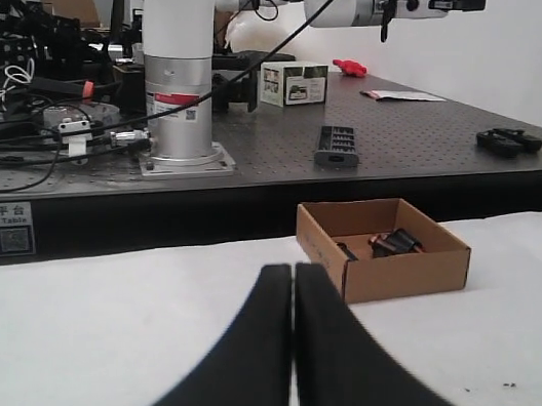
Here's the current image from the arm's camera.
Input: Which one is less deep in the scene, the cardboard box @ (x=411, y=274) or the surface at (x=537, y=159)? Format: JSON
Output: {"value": "cardboard box @ (x=411, y=274)"}
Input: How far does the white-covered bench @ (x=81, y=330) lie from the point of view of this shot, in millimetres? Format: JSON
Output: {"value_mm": 478}
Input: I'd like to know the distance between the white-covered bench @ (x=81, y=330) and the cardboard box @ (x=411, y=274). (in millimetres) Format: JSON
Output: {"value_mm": 327}
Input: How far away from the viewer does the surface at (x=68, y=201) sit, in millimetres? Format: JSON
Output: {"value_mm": 632}
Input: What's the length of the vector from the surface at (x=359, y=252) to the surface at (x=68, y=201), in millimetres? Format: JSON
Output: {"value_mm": 364}
